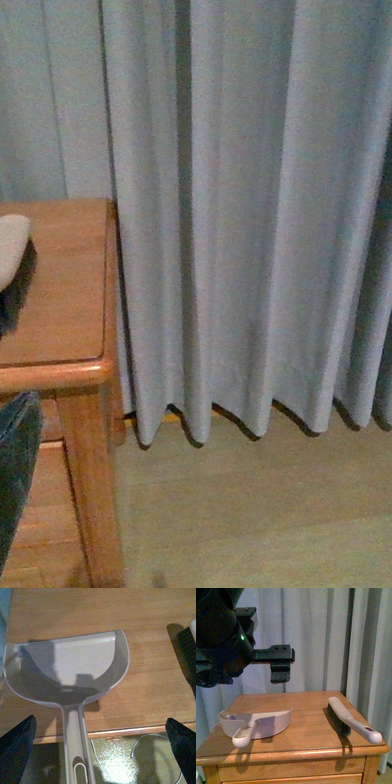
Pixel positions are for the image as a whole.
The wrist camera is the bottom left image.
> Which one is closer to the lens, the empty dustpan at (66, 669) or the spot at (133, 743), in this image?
the empty dustpan at (66, 669)
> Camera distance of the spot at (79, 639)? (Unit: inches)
around 13.9 inches
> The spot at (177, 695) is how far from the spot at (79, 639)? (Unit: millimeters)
around 225 millimeters
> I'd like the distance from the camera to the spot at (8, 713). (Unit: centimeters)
around 27.8 centimeters
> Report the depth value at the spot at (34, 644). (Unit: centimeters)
around 34.0 centimeters
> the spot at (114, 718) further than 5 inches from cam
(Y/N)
Y
